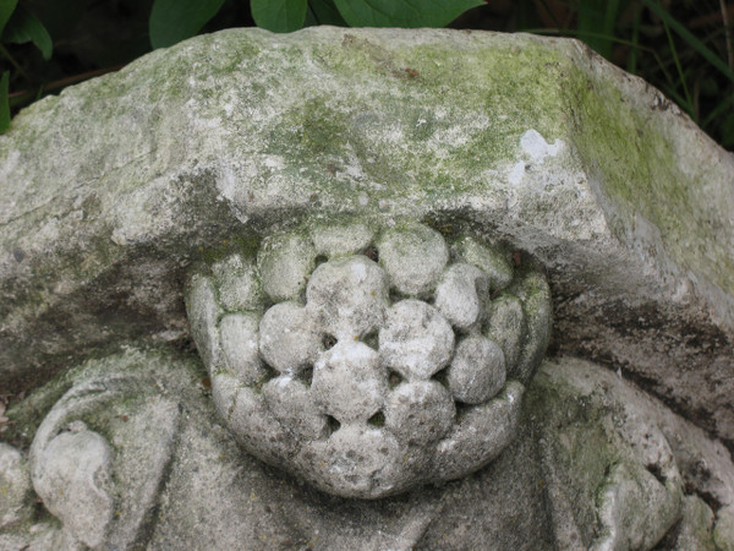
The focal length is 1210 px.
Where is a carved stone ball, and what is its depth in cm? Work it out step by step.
Position in the image: (370, 352)
Opposite edges: (198, 347), (541, 356)
Span in pixels = √((541 - 198)² + (356 - 347)²) = 343 px
Real span ≈ 12.0 cm
Depth = focal length · real span / span in pixels = 1210 · 12.0 / 343 = 42.3 cm
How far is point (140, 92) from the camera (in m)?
0.47
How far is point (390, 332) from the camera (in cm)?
41.3
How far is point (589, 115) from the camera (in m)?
0.47
